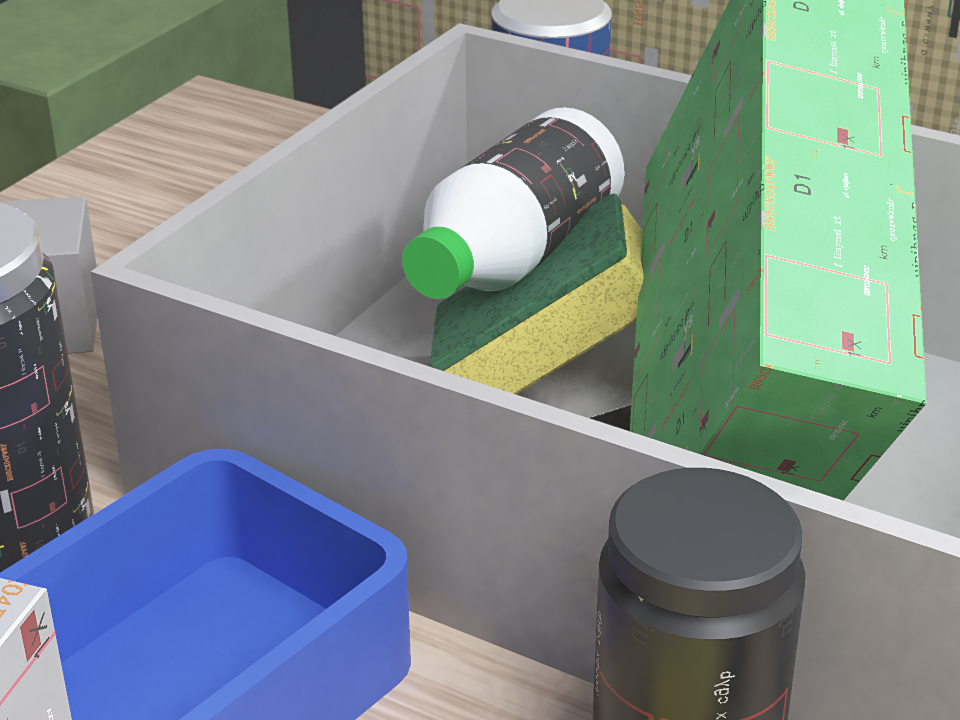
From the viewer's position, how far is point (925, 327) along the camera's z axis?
870 mm

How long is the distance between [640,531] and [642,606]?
0.02 metres

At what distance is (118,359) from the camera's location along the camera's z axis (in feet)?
2.43

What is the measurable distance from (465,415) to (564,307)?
15.2cm

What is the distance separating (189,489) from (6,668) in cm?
26.3

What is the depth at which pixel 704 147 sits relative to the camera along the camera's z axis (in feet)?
2.38

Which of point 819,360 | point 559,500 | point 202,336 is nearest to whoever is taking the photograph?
point 819,360

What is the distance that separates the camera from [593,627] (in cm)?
67.1

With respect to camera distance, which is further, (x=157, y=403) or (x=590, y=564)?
(x=157, y=403)

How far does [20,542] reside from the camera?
72.2cm

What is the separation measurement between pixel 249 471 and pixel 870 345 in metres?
0.26

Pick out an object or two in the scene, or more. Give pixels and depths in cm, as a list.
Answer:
- sponge (546, 306): 78.9 cm
- bottle (513, 204): 78.7 cm

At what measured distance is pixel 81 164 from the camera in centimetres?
106.2

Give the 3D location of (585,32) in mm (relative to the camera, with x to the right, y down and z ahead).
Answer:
(57, -176, 929)

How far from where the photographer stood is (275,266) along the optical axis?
826mm

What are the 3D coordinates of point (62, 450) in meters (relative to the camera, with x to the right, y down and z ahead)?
(-0.174, 0.038, 0.721)

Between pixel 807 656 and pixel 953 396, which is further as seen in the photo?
pixel 953 396

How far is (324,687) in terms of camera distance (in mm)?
646
